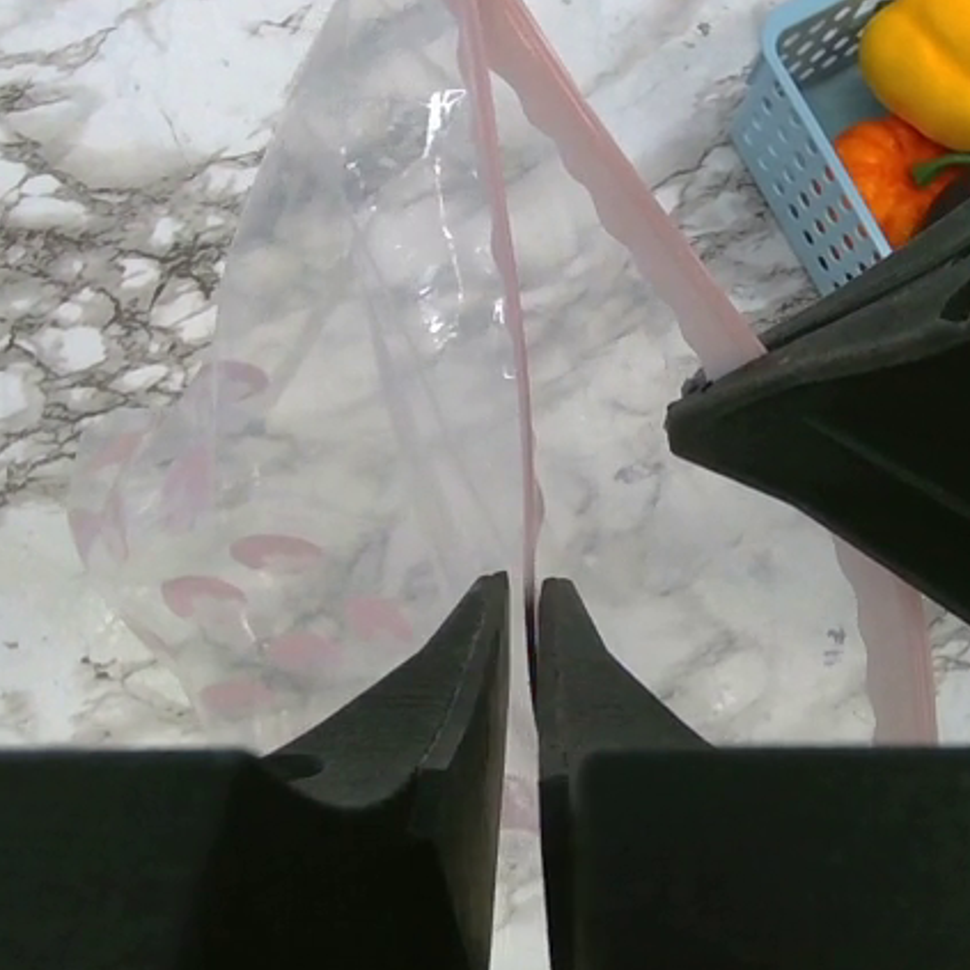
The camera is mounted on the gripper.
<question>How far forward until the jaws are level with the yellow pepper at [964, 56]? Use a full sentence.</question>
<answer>Projected onto the approach axis, the distance from the fingertips to the yellow pepper at [964, 56] comes to 31.4 cm.</answer>
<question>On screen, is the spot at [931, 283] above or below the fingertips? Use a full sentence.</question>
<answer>In the image, the spot at [931, 283] is above the fingertips.</answer>
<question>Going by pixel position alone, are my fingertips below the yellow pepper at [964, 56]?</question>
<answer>Yes.</answer>
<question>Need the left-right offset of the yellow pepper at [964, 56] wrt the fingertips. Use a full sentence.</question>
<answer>The arm's lateral step to align the jaws with the yellow pepper at [964, 56] is 18.2 cm to the right.</answer>
